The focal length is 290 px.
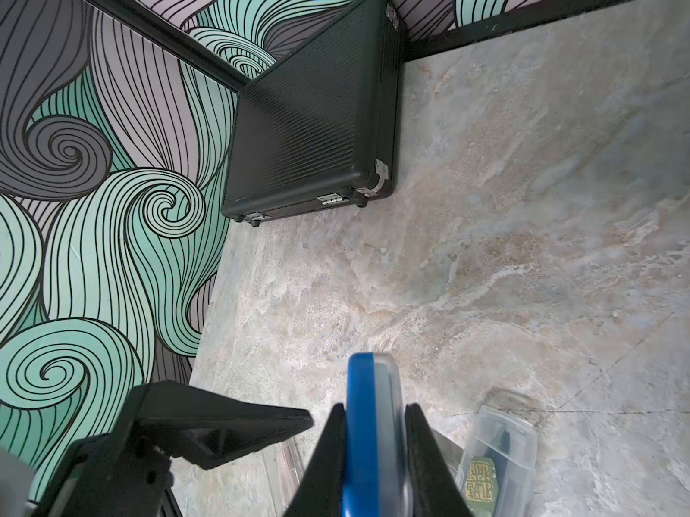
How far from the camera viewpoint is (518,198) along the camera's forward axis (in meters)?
0.229

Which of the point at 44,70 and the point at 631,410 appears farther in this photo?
the point at 44,70

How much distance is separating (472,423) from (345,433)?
19.5 cm

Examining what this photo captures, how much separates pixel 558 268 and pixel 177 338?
0.665 m

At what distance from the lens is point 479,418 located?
215mm

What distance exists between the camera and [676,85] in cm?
17.2

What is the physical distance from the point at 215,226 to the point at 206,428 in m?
0.525

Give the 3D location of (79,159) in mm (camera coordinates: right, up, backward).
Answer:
(-408, 144, -488)

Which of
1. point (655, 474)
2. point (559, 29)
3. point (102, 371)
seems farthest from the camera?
point (102, 371)

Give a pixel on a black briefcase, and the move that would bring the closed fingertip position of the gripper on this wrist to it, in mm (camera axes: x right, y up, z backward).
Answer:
(318,125), offset (-37, 189, -233)

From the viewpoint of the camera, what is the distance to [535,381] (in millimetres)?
202

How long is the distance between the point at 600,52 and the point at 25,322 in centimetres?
76.7

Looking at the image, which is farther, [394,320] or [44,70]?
[44,70]

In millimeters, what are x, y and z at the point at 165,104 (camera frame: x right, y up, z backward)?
(-315, 254, -542)

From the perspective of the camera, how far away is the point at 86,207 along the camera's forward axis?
0.503 metres

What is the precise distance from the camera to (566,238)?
202 millimetres

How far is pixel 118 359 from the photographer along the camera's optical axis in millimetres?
564

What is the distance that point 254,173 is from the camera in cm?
41.2
